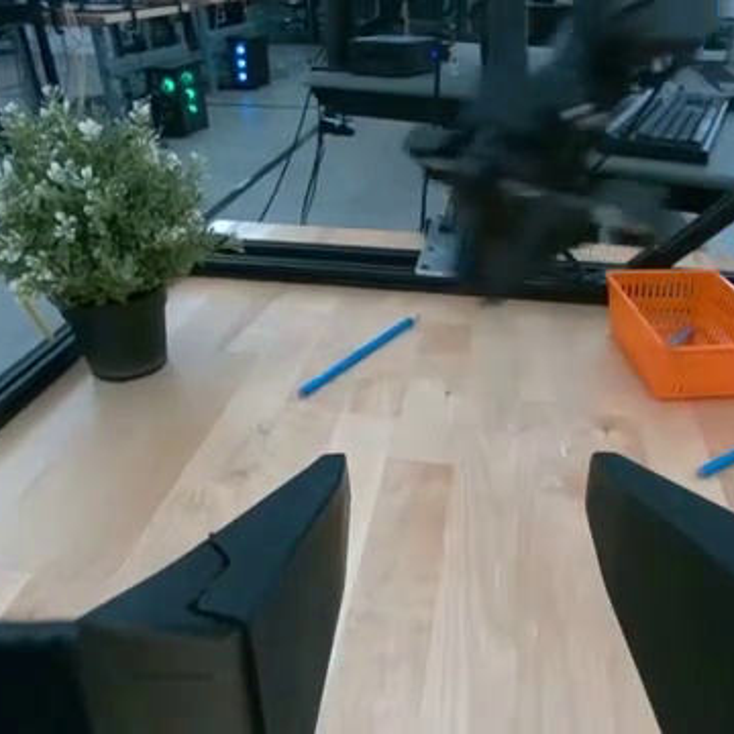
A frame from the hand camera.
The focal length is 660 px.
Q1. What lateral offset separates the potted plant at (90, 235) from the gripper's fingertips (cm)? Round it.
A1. 24 cm left

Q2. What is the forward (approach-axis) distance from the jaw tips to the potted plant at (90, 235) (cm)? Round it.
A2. approximately 36 cm

